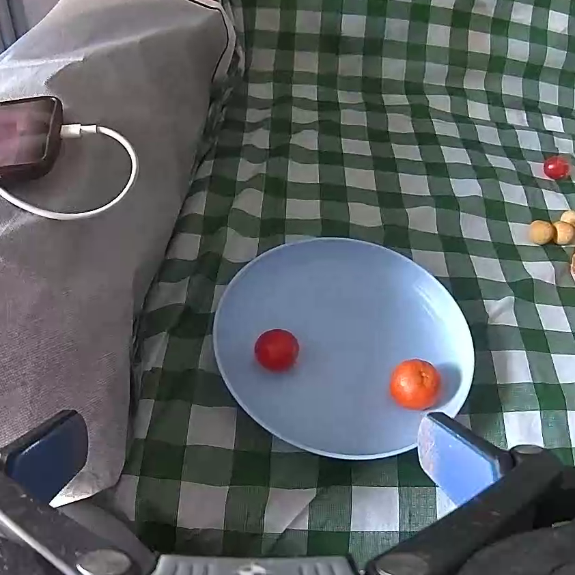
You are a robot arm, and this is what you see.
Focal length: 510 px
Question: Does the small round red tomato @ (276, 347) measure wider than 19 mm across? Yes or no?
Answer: Yes

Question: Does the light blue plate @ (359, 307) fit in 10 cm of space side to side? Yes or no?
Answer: No

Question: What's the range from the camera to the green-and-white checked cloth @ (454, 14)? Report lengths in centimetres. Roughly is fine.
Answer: It's about 58 cm away.

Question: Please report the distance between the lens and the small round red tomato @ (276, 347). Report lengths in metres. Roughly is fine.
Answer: Depth: 0.36 m.

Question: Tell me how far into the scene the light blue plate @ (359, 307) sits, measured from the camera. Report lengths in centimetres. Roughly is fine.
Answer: Approximately 41 cm.

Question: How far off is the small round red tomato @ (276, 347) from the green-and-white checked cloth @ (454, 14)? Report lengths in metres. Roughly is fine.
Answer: That's roughly 0.54 m.

